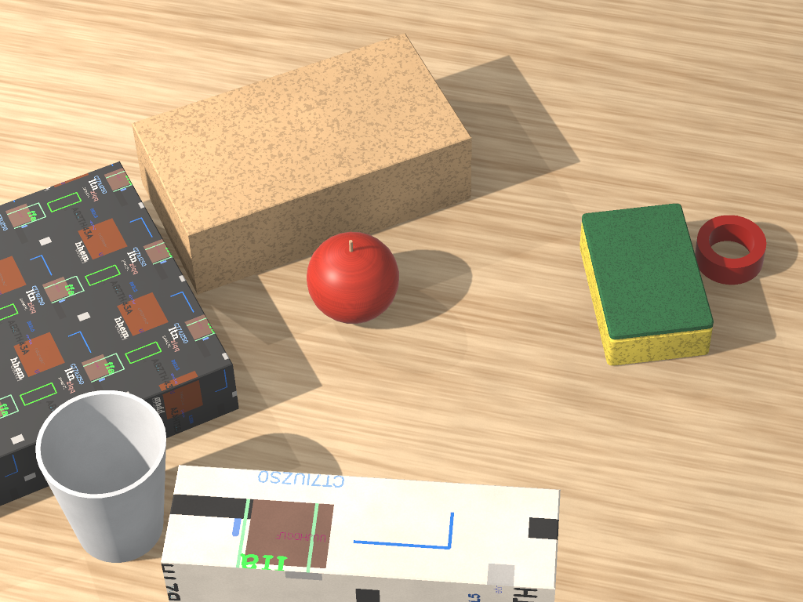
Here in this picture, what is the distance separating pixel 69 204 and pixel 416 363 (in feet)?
0.883

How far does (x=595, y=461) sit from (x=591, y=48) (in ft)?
1.266

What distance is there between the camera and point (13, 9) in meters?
1.682

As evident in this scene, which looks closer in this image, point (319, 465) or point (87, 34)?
point (319, 465)

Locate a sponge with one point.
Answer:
(645, 284)

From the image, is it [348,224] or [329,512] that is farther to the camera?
[348,224]

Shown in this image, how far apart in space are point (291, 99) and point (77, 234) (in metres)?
0.185

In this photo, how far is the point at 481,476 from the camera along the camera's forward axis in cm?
140.1

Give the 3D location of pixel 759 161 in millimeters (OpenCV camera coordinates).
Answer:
(266, -103, 1568)

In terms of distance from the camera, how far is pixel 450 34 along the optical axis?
1656 mm

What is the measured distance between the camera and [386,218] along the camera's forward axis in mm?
1526

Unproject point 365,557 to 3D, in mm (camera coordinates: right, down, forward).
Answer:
(-18, 125, 1030)

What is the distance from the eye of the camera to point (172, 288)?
1.437 meters

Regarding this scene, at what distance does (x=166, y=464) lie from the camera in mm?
1412

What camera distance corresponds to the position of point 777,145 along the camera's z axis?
1577 mm

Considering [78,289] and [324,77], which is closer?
[78,289]

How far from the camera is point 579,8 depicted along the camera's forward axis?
167.1 centimetres

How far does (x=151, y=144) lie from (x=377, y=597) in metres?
0.552
